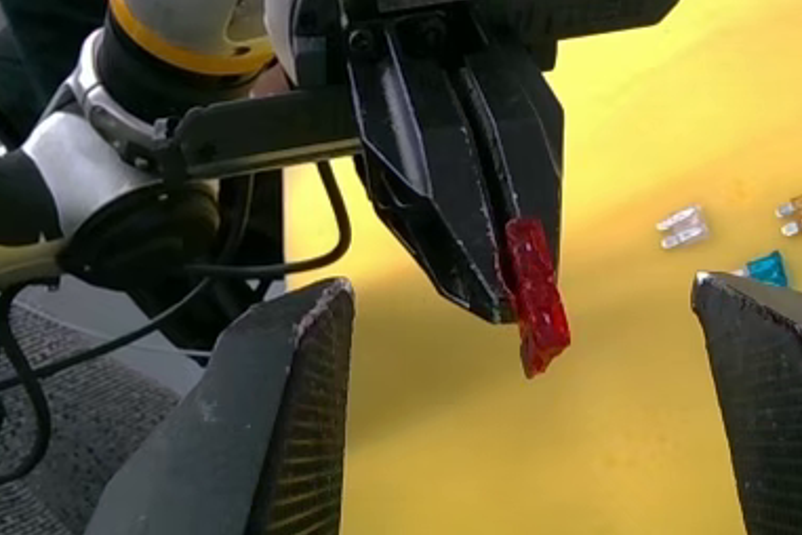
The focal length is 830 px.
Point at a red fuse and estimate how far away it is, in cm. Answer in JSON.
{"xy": [531, 295], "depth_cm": 11.8}
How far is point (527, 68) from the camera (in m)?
0.16
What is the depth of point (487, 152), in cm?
14.0
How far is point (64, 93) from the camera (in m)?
0.34
